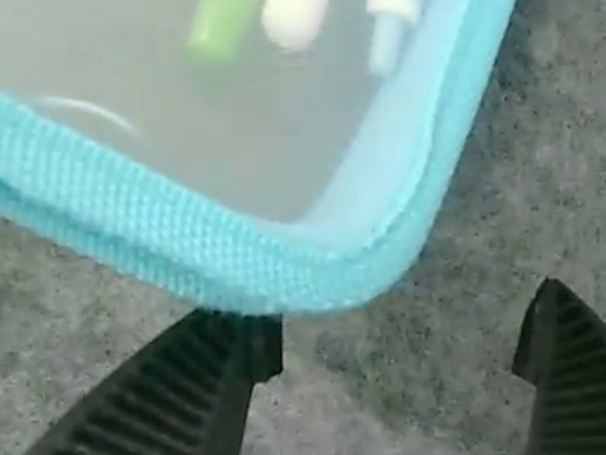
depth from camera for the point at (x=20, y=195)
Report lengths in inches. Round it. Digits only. 4
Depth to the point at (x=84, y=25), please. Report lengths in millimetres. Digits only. 164
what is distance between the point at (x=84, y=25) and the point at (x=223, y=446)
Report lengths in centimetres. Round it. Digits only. 11
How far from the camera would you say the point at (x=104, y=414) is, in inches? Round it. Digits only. 4
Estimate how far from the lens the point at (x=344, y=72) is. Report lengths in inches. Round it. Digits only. 6
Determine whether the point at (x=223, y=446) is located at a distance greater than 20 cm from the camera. no
